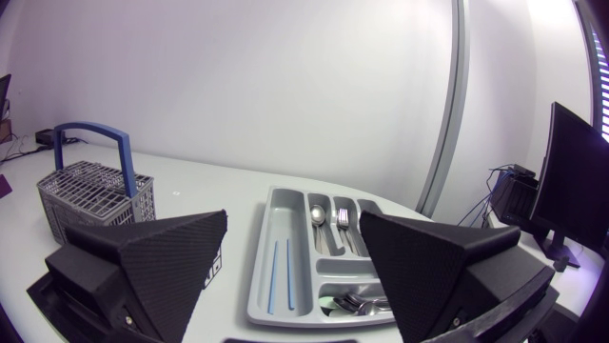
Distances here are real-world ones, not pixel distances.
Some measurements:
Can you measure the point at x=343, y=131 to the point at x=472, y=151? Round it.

Just about 74 cm.

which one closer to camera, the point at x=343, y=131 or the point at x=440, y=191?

The point at x=440, y=191 is the nearer one.

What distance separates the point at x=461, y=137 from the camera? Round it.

Around 82 cm.

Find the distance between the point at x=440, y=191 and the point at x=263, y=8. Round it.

About 89 cm apart.

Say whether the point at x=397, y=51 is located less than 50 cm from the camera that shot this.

No.

